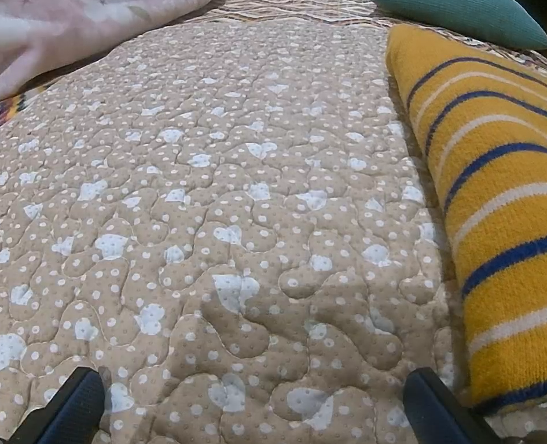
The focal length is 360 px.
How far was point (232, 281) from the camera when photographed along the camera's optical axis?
0.431 ft

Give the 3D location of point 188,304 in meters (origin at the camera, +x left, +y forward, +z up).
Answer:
(0.031, 0.123, -0.030)

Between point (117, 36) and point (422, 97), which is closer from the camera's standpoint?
point (422, 97)

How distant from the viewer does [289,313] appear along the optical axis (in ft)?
0.401

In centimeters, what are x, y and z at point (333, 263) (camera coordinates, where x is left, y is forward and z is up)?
(-2.4, 13.9, -1.6)

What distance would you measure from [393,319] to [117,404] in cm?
9.8

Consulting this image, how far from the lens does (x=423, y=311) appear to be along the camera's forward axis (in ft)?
0.404

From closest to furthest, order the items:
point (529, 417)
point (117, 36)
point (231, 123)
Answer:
point (529, 417), point (231, 123), point (117, 36)

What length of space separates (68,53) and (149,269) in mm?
377

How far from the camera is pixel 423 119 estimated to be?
0.549 ft

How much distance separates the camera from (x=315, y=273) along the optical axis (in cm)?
13.5

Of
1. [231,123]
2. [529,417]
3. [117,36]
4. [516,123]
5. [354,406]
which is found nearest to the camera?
[529,417]

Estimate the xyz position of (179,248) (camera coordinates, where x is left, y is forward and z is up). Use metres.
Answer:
(0.039, 0.144, -0.010)

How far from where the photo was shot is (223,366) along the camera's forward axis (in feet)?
0.346

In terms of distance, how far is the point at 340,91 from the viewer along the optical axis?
0.271m

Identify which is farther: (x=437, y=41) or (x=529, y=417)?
(x=437, y=41)

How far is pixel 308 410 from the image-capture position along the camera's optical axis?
9.5 centimetres

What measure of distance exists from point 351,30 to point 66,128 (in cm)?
40.3

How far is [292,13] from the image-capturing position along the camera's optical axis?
23.65 inches

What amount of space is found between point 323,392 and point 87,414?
0.236ft

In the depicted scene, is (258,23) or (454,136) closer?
(454,136)

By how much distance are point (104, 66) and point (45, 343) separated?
341 millimetres

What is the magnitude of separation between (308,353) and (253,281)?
0.035 m
